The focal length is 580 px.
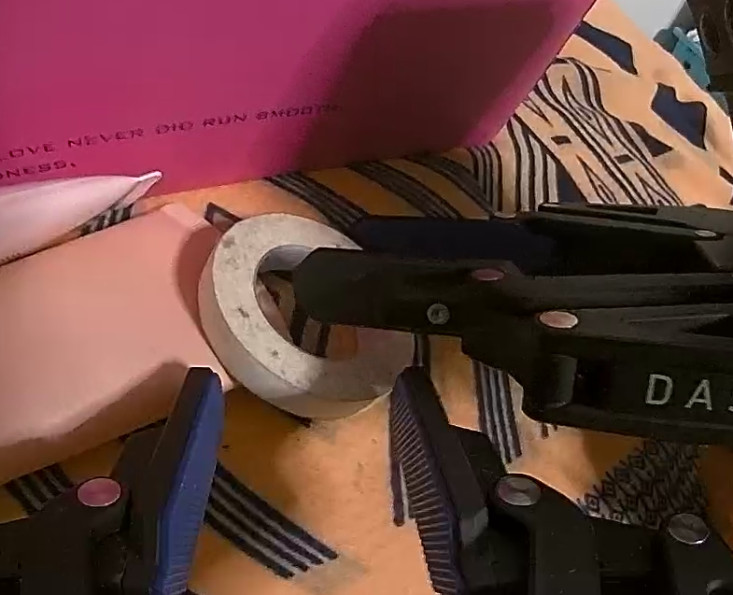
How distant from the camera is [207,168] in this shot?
0.165 metres

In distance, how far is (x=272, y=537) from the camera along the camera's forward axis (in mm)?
127

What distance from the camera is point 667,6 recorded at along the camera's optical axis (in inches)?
28.27

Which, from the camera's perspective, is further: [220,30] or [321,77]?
[321,77]

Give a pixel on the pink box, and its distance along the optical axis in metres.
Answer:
(82, 27), 0.099 metres

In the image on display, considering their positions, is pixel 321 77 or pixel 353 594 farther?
pixel 321 77

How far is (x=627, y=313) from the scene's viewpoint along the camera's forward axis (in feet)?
0.342

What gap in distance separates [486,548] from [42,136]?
0.129m

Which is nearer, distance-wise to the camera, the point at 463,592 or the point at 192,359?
the point at 463,592

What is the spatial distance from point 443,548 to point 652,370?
0.048m

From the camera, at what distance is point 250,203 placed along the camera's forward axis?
0.177 m

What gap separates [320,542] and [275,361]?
4.6 cm

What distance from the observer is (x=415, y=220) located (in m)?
0.165

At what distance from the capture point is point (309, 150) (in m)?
0.183

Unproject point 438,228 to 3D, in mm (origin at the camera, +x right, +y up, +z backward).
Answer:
(21, 19, -163)

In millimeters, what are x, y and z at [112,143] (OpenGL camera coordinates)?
(-65, 39, -134)

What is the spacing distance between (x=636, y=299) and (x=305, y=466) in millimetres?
86

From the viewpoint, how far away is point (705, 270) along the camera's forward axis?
0.431 ft
